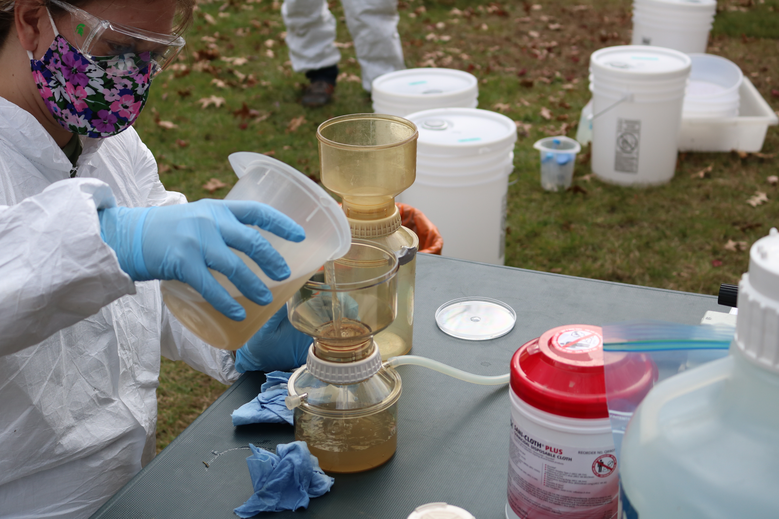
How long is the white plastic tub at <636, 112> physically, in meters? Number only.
0.389
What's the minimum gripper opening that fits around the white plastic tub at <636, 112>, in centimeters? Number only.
24.8
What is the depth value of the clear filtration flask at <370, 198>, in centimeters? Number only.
134.3
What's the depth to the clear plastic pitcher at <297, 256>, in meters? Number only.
1.120
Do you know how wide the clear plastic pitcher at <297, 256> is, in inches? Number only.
4.7
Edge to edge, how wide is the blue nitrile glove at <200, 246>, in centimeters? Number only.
9.3
